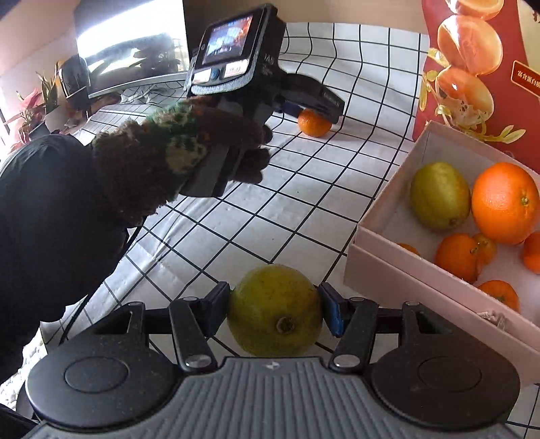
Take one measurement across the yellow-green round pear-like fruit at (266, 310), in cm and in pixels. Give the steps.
Actual size ≈ 4.3 cm
Edge pixels: (229, 310), (321, 310)
Size in pixels = 321 - 229 = 92 px
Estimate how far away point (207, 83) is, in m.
0.164
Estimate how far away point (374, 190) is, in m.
0.255
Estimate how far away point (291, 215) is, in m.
0.248
